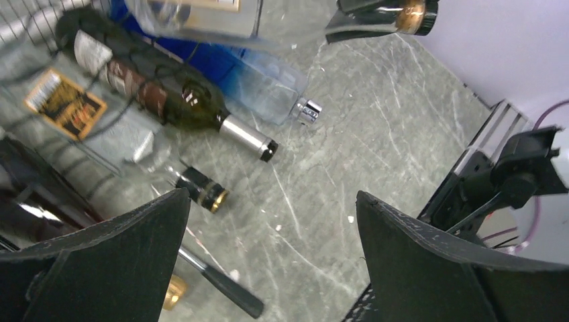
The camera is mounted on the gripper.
Starting from the middle of the photo, should the arm slide left or right to avoid the black cap @ (431, 13)? Return JSON.
=> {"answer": "left"}
Which way, right or left, should a helper shove the black handle @ (233, 291), as seen by the camera, so the gap between it and the gripper shrinks? Return JSON.
=> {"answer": "right"}
The arm nudges the black cap @ (431, 13) directly toward the black handle @ (233, 291). In which image direction does the black cap @ (431, 13) move, right or left? Return JSON.
=> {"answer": "left"}
